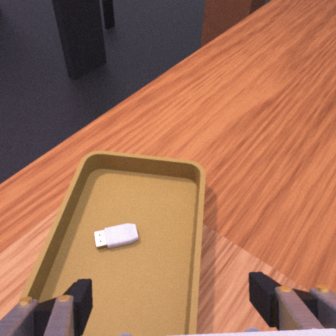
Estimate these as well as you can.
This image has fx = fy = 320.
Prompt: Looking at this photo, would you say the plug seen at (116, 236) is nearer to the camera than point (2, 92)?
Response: yes

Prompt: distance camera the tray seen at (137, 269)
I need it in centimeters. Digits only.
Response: 25.5

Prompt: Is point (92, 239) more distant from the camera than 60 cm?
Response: no

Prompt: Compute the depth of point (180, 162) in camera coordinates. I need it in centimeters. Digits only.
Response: 31.0

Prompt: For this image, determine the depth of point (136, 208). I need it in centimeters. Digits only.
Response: 29.6

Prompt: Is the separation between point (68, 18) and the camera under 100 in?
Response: yes

